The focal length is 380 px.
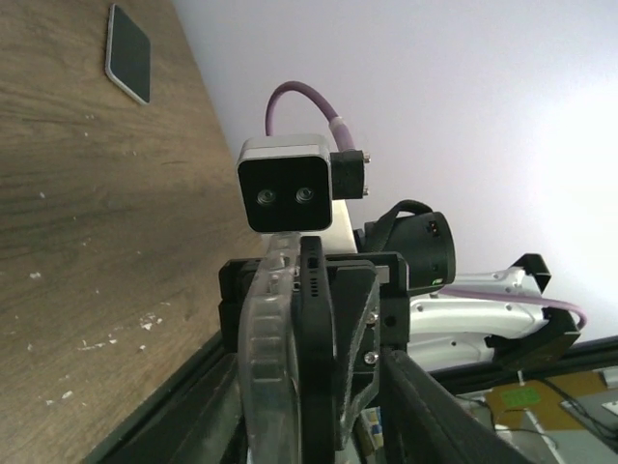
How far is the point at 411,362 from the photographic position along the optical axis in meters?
0.081

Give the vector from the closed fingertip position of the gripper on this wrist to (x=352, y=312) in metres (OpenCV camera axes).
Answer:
(0.016, -0.003, 0.061)

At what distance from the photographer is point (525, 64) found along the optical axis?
2.147 feet

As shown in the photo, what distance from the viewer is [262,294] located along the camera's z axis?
99 millimetres

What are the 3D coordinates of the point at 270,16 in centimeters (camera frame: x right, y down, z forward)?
(-8.3, -43.3, 74.4)

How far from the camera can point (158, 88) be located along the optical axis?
1.923 ft

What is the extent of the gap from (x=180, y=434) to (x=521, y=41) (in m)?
0.795

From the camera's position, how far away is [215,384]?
0.238 ft

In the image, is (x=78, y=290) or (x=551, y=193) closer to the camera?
(x=78, y=290)

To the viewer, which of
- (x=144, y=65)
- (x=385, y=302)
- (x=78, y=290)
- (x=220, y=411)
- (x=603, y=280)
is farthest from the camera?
(x=603, y=280)

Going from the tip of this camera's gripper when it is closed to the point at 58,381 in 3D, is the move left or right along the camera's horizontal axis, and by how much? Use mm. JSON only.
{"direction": "left", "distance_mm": 214}

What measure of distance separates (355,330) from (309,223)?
6.3cm

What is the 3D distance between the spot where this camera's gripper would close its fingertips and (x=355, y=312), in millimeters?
64

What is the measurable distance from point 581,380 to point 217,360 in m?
0.702

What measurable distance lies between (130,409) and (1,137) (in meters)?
0.278

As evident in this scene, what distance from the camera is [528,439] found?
0.853 meters

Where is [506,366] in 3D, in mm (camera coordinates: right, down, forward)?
(223, 151, 431)

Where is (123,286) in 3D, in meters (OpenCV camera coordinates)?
(-0.205, 0.055, 0.405)

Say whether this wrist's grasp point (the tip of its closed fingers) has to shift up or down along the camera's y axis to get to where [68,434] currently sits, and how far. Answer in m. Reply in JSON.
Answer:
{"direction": "down", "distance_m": 0.129}

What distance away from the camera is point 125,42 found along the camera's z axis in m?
0.529

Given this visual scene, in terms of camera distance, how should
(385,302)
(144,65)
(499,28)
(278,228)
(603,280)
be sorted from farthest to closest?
1. (603,280)
2. (499,28)
3. (144,65)
4. (385,302)
5. (278,228)

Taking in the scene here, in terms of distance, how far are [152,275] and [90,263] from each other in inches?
3.29

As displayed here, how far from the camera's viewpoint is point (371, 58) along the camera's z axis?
71.5 centimetres

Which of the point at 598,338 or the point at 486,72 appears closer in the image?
the point at 486,72

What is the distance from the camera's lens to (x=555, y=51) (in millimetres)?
640

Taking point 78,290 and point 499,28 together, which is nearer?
point 78,290

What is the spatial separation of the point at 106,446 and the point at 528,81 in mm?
796
